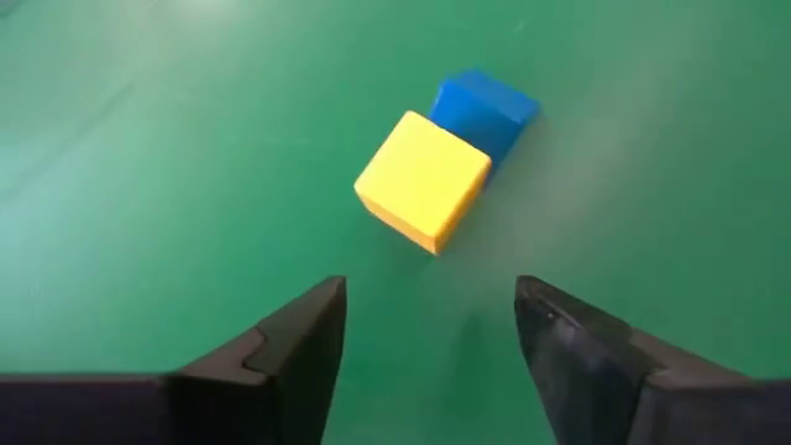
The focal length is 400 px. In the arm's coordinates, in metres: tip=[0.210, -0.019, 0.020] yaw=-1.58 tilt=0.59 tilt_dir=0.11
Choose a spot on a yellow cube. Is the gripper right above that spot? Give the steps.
Yellow cube: at (424, 182)
Where the gripper would land: (434, 301)
Error right in the picture ~ -0.002 m
Error up in the picture ~ 0.033 m
Picture right, in the arm's axes = (cos(yaw), sin(yaw)) = (cos(-1.58), sin(-1.58)) = (-0.009, -1.000)
Picture up, in the arm's axes = (-sin(yaw), cos(yaw)) = (1.000, -0.009)
Move = error right * picture right + error up * picture up = -0.002 * (-0.009, -1.000) + 0.033 * (1.000, -0.009) = (0.033, 0.002) m
Goal = tip + move = (0.210, -0.019) + (0.033, 0.002) = (0.243, -0.017) m
Length of the move = sqrt(0.033**2 + 0.002**2) = 0.033 m
Lined up (within 0.02 m)? 0.033 >= 0.02, so no
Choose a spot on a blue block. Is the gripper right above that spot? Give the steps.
Blue block: at (487, 110)
Where the gripper would land: (434, 301)
Error right in the picture ~ 0.020 m
Error up in the picture ~ 0.065 m
Picture right, in the arm's axes = (cos(yaw), sin(yaw)) = (cos(-1.58), sin(-1.58)) = (-0.009, -1.000)
Picture up, in the arm's axes = (-sin(yaw), cos(yaw)) = (1.000, -0.009)
Move = error right * picture right + error up * picture up = 0.020 * (-0.009, -1.000) + 0.065 * (1.000, -0.009) = (0.065, -0.021) m
Goal = tip + move = (0.210, -0.019) + (0.065, -0.021) = (0.275, -0.040) m
Length of the move = sqrt(0.065**2 + (-0.021)**2) = 0.068 m
Lined up (within 0.02 m)? 0.068 >= 0.02, so no
